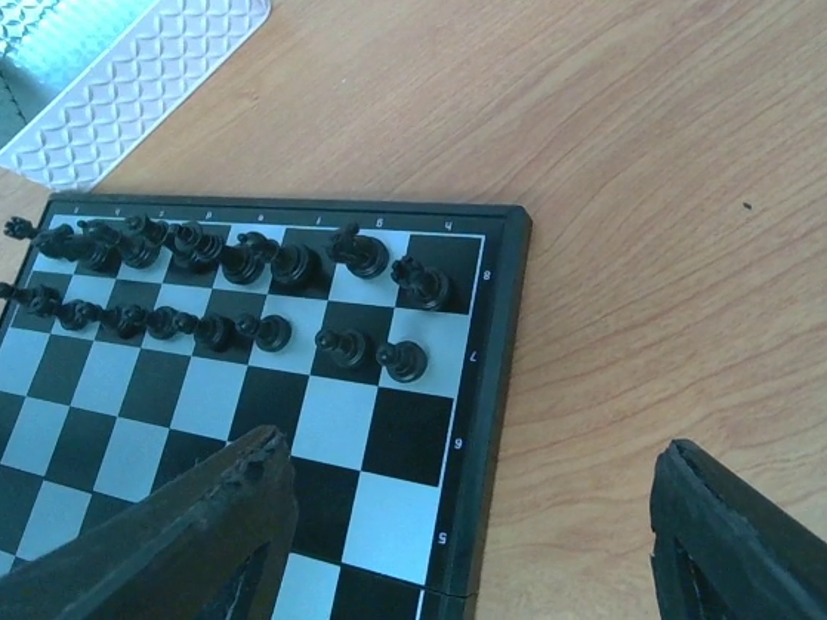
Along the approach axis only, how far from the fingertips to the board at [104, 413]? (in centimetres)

12.7cm.

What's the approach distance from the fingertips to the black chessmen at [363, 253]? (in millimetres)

134mm.

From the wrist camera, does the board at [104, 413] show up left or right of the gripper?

Left.

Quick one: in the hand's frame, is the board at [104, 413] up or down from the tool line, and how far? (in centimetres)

10.9cm down.

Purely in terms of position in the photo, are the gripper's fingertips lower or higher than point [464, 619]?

Higher.

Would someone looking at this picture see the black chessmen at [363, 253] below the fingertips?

No.

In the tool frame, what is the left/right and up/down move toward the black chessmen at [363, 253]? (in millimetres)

45mm to the left and 30mm down.

